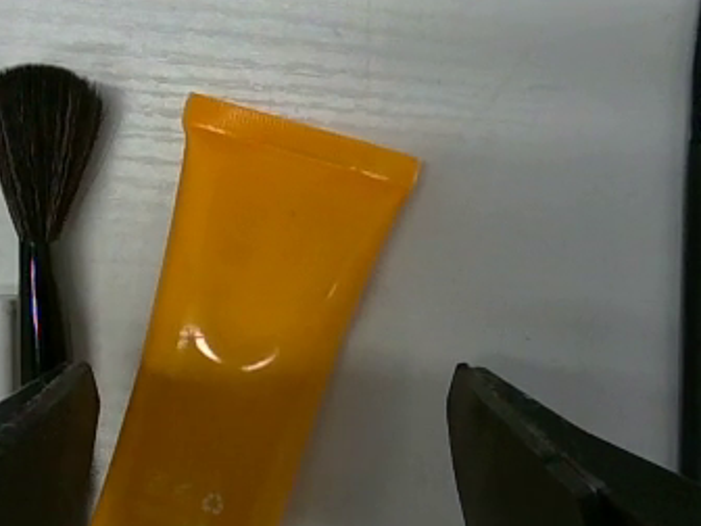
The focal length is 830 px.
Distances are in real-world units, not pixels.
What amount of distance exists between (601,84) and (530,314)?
46mm

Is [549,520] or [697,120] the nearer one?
[549,520]

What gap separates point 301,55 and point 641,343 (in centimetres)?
8.8

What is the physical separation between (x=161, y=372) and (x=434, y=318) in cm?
5.5

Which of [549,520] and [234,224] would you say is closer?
[549,520]

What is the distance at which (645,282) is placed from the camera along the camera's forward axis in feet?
0.546

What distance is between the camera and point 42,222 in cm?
15.5

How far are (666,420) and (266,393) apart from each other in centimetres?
8.0

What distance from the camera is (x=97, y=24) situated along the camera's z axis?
161mm

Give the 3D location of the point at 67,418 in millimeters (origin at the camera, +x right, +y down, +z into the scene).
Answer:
(-45, 25, 126)

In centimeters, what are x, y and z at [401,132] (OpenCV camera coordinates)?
(1.0, -2.6, 16.4)

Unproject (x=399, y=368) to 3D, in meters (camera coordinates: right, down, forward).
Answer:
(0.010, 0.021, 0.168)

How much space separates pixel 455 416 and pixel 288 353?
32 millimetres

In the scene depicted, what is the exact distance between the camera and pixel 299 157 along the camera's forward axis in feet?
0.512

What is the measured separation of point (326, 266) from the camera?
6.11 inches

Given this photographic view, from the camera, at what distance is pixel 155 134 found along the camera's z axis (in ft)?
0.535

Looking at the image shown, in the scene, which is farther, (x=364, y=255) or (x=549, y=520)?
(x=364, y=255)

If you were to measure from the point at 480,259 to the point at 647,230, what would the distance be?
3.2 cm

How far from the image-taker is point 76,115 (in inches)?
5.96

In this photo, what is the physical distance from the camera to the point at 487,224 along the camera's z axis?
0.165 metres

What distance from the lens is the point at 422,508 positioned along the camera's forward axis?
17.0cm
